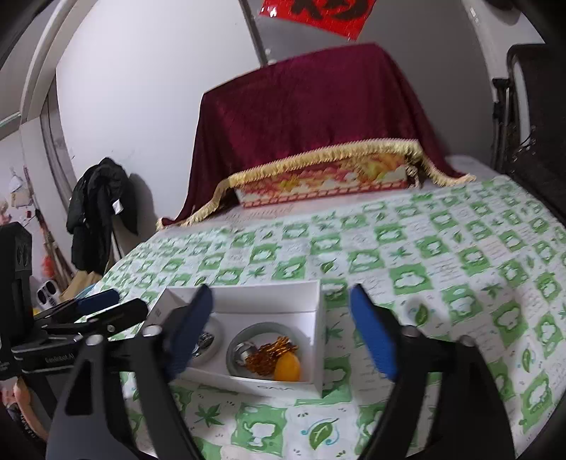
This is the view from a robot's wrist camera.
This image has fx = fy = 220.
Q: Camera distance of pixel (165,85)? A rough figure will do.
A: 63 cm
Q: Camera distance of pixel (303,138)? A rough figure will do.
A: 41 cm
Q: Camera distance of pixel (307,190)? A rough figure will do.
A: 47 cm
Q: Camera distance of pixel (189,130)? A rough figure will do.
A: 72 cm
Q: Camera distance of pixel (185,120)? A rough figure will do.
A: 70 cm
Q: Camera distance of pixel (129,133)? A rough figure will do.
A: 78 cm
